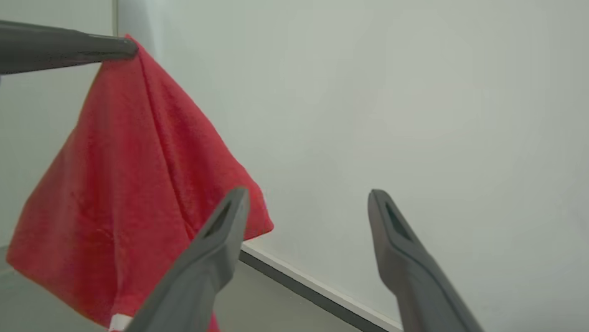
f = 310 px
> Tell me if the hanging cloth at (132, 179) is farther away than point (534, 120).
No
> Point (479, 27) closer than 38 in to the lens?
Yes
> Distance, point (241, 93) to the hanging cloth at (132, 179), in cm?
Estimated: 63 cm.
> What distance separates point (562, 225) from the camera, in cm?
About 45 cm from the camera.
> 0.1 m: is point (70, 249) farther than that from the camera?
Yes
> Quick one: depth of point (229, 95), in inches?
Point (229, 95) sits about 32 in away.
